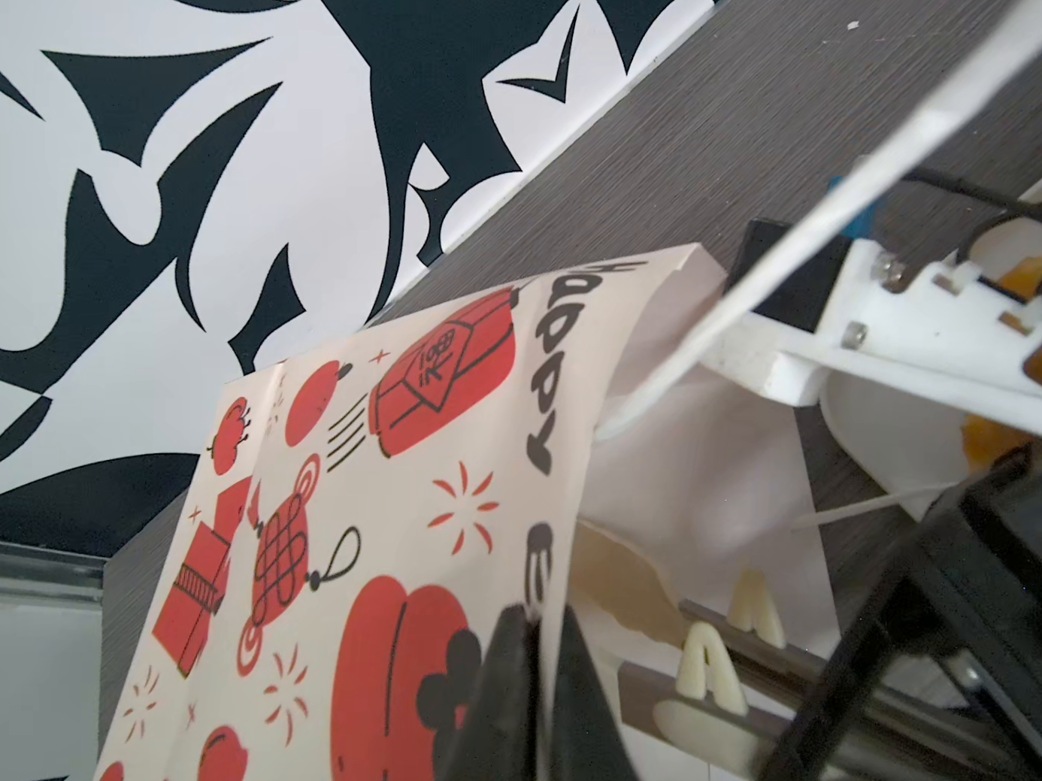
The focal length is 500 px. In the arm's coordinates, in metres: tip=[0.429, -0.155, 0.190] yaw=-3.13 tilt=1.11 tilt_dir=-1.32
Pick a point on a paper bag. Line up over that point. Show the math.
Paper bag: pixel (381, 504)
Where the gripper would land: (700, 679)
Error right in the image: about -0.055 m
Error up in the image: about 0.037 m
Image right, in the arm's axes = (cos(yaw), sin(yaw)) = (cos(-3.13), sin(-3.13)) = (-1.000, -0.012)
Image up, in the arm's axes = (-sin(yaw), cos(yaw)) = (0.012, -1.000)
Move = error right * image right + error up * image up = -0.055 * (-1.000, -0.012) + 0.037 * (0.012, -1.000) = (0.055, -0.036) m
Target = tip + move = (0.429, -0.155) + (0.055, -0.036) = (0.484, -0.191) m
Distance to move = sqrt(0.055^2 + (-0.036)^2) = 0.066 m
Lined up to begin with (within 0.02 m)? 0.066 >= 0.02, so no
